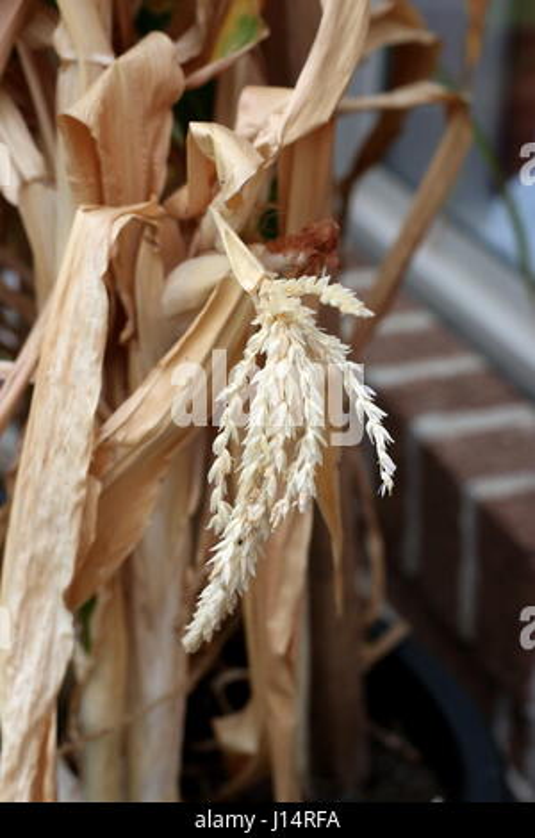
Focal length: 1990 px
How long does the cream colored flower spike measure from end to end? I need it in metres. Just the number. 0.177
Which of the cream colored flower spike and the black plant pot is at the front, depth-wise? cream colored flower spike
